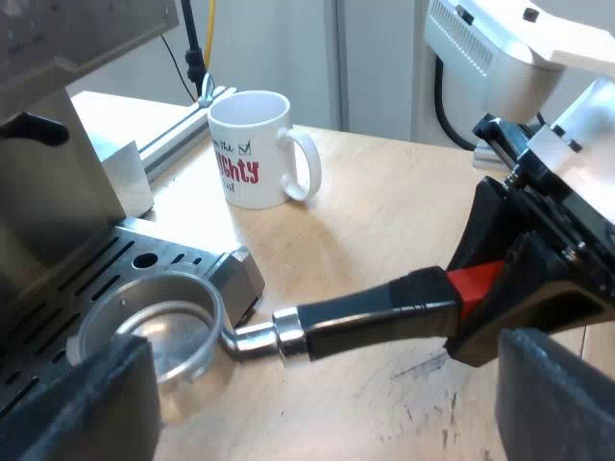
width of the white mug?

98 millimeters

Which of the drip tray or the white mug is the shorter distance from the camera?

The drip tray

